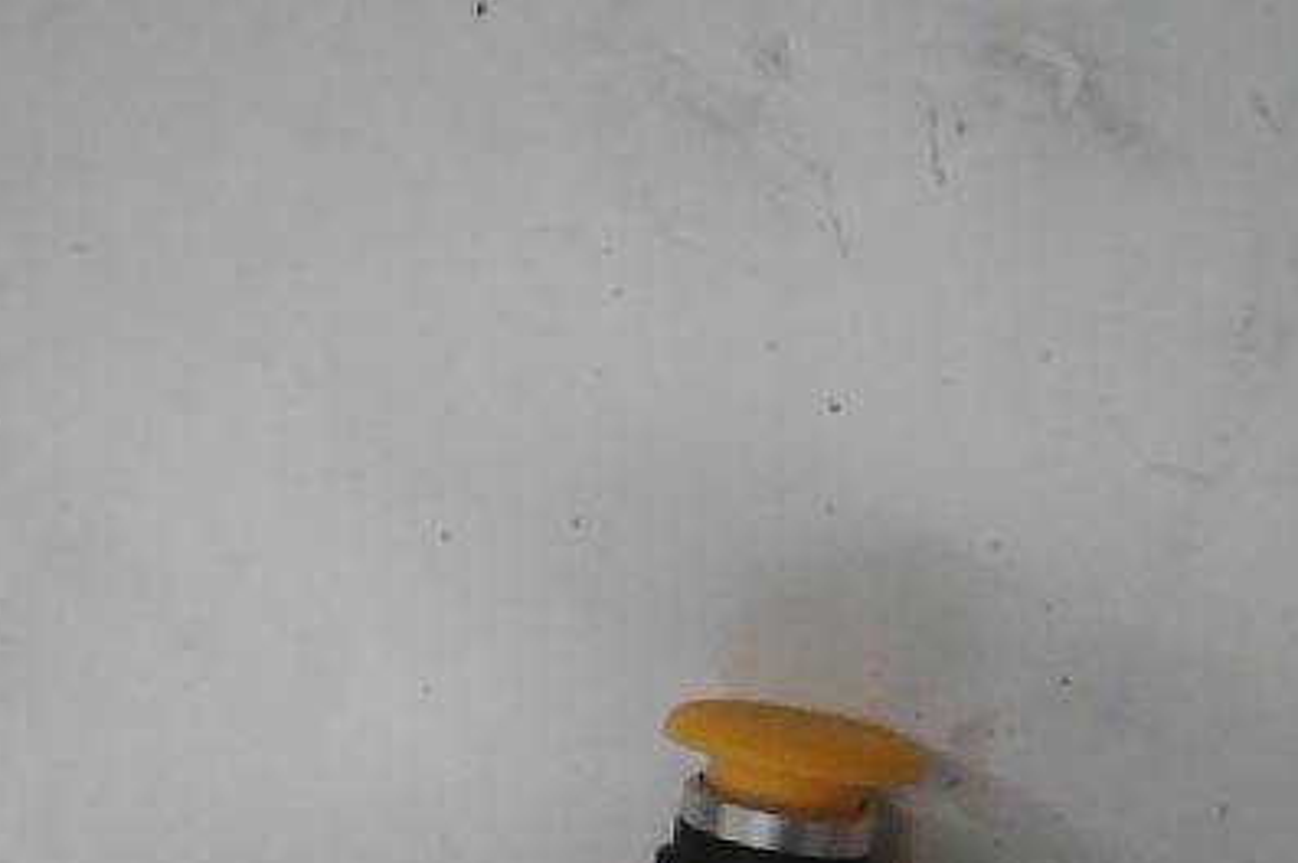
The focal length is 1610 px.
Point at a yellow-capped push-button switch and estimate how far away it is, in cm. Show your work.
Position in the image: (792, 760)
Opposite edges: (685, 743), (910, 781)
Size in pixels = sqrt((910 - 685)^2 + (781 - 743)^2) = 228 px
Actual size ≈ 3.3 cm
Depth = focal length * actual size / size in pixels = 1610 * 3.3 / 228 = 23.3 cm
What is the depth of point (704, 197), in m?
0.260
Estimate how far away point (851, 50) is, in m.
0.255
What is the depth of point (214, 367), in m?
0.276
